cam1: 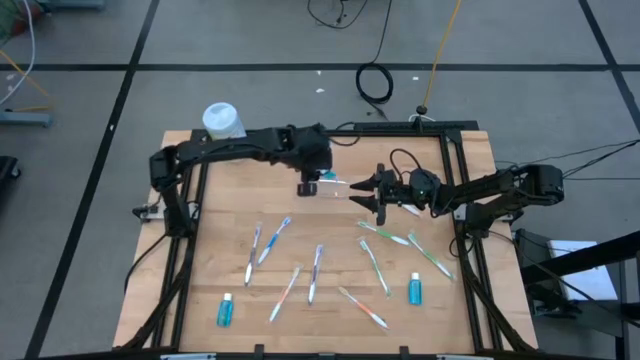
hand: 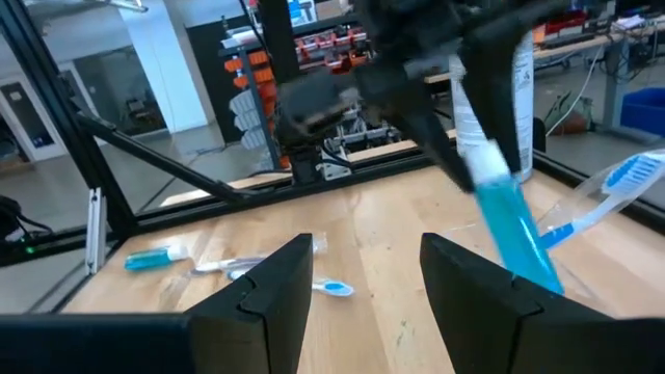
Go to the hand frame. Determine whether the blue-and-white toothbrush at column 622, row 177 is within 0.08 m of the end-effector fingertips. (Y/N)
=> N.
